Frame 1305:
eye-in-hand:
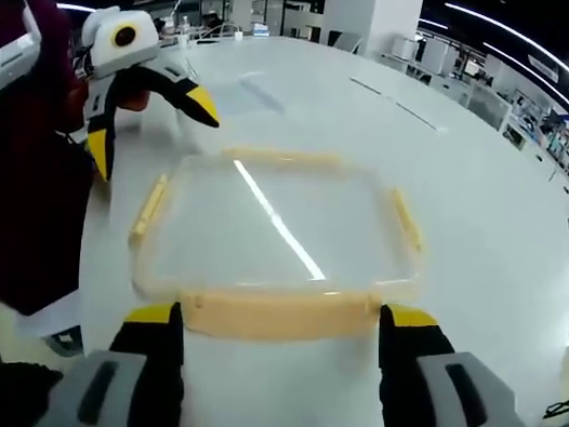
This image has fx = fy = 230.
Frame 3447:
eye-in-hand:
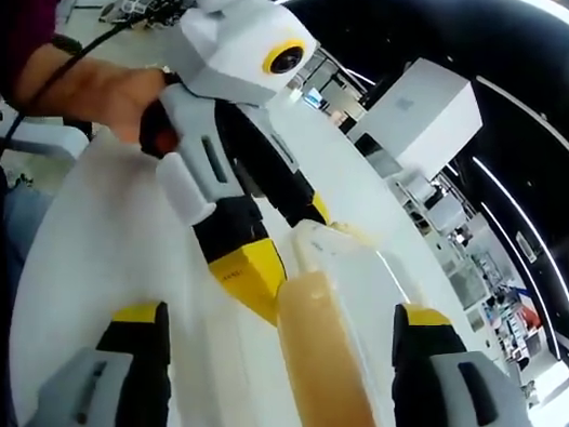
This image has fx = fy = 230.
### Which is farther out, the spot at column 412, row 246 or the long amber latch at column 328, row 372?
The spot at column 412, row 246

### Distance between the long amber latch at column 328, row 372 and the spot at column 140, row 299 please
Roughly 11.3 centimetres

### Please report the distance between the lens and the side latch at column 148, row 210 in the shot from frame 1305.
Roughly 17.2 centimetres

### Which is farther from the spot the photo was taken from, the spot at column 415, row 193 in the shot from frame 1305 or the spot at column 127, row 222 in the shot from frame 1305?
The spot at column 415, row 193 in the shot from frame 1305

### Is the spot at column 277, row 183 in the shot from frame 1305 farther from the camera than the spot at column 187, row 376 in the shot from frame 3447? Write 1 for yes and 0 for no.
1

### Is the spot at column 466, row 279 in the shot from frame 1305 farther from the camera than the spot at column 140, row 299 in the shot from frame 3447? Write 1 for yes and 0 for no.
1

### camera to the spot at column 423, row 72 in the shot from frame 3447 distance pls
Roughly 266.0 centimetres

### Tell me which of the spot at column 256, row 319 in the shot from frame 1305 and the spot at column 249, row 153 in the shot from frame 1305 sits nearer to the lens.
The spot at column 256, row 319 in the shot from frame 1305

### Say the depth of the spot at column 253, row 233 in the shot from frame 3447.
Roughly 10.0 centimetres

